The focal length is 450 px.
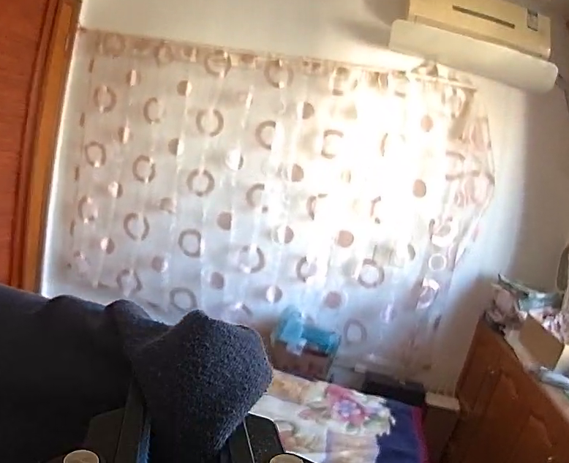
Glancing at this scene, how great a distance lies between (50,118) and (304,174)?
4.488ft

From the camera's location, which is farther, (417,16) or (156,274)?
(156,274)

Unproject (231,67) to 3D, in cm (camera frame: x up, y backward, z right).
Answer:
(82.7, -216.7, -23.9)

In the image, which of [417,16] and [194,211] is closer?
[417,16]

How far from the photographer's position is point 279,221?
2.23 meters

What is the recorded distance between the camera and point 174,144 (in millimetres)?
2235

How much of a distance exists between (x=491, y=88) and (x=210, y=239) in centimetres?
166.1

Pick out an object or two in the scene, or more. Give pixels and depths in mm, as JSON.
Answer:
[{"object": "curtain", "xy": [280, 190], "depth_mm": 2214}]

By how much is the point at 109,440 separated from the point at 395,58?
2.29 meters

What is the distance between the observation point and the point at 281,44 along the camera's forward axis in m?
2.14

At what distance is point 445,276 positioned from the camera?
2152 millimetres

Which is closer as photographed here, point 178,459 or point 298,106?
point 178,459

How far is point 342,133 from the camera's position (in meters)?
2.15

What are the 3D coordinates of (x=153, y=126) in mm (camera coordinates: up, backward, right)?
(552, -2233, -661)

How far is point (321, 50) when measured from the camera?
213.0 centimetres

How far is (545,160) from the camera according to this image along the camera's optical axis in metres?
2.06

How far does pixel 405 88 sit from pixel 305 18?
1.984 ft

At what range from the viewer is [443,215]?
2127 mm
